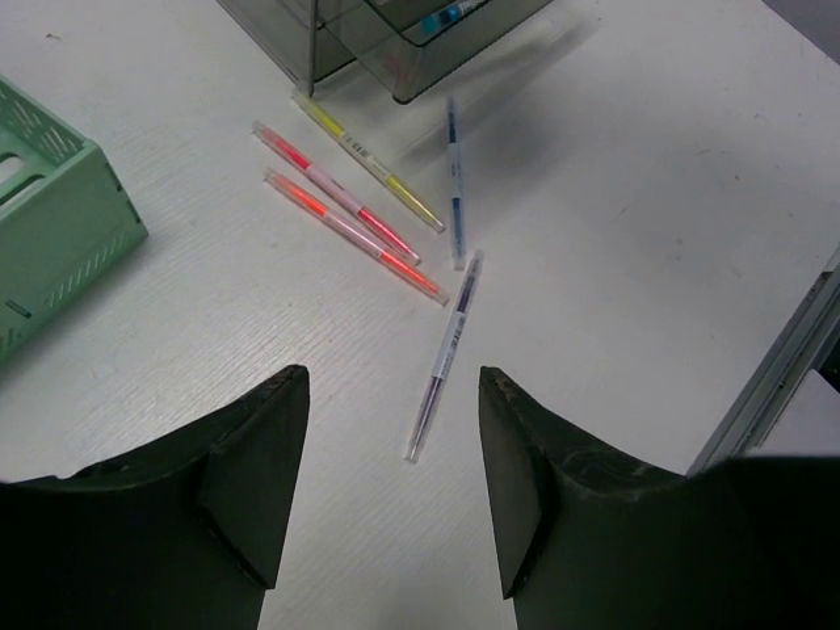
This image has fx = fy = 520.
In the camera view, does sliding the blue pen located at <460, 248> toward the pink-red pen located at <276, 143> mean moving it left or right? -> left
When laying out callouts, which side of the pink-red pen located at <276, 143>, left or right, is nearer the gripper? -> right
